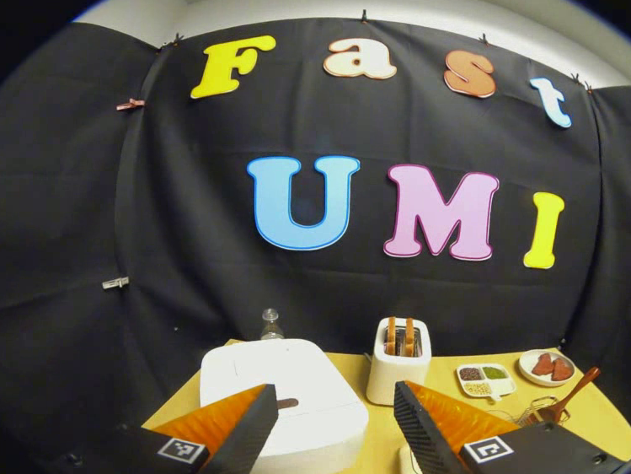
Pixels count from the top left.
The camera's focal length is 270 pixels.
Depth to the surface at [330, 266], please. A rough figure will do. Say it as you would aloud.
Answer:
seven hundred sixty-nine millimetres
Can you measure the surface at [330, 266] to the surface at [227, 255]? A rough figure will do. Say it as you would aloud.
Answer:
three hundred twelve millimetres
So how far is the surface at [393, 240] from the surface at [495, 228]? A rough figure will do. Say it as you would aloud.
Answer:
three hundred thirty millimetres
